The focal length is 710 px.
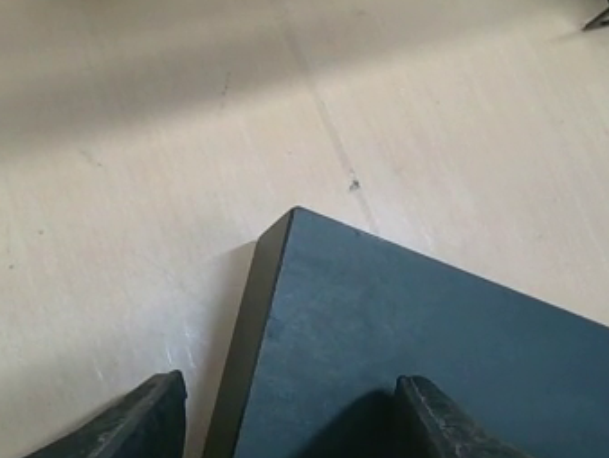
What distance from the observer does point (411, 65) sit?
0.684 ft

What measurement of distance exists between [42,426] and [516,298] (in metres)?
0.110

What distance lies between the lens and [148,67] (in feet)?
0.581

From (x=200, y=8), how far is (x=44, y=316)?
0.088m

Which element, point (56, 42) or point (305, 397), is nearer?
point (305, 397)

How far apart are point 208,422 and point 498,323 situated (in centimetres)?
7.1

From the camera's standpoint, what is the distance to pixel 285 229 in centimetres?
15.2

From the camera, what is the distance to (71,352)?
150mm

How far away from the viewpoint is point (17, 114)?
162 millimetres

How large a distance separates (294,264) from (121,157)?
50mm

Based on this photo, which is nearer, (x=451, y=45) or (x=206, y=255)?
(x=206, y=255)

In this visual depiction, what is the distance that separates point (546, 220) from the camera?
0.211 meters

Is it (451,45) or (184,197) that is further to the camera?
(451,45)

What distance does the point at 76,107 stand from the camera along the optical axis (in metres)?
0.167

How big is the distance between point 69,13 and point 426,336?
0.113 metres

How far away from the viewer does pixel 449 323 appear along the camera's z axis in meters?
0.158

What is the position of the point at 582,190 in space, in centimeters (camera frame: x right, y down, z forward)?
(8.7, -1.2, 22.0)

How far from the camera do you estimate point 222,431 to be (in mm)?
143

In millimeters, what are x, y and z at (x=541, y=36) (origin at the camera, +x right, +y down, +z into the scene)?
(76, -61, 232)

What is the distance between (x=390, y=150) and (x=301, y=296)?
0.065 m

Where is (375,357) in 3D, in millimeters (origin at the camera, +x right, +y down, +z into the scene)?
(15, 28, 149)

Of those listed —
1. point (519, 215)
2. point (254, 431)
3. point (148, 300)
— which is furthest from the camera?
point (519, 215)

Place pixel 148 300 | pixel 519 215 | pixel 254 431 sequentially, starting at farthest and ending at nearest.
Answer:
pixel 519 215, pixel 148 300, pixel 254 431
